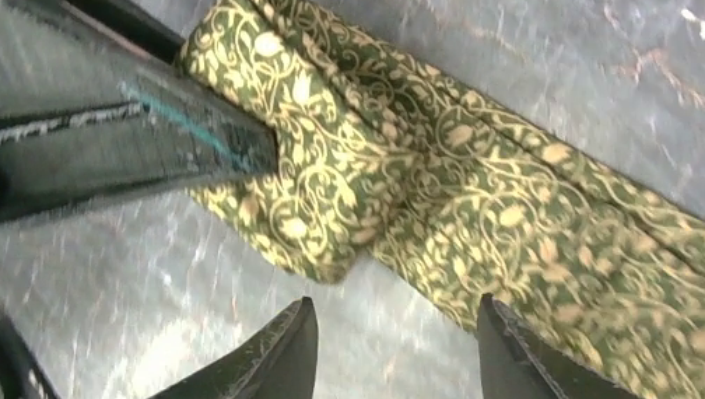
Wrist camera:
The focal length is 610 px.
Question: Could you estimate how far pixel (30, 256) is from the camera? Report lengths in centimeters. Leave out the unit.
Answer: 31.1

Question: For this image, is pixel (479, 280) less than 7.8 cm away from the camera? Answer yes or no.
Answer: No.

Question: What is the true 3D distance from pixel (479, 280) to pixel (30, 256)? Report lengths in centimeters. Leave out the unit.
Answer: 23.9

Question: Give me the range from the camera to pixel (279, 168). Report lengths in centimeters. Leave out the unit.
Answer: 17.0

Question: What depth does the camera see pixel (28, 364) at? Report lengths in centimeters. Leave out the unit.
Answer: 31.0

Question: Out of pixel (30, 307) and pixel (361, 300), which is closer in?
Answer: pixel (361, 300)

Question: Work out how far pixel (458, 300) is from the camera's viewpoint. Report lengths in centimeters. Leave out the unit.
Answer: 18.1

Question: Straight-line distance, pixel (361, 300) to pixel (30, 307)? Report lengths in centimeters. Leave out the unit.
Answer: 19.4

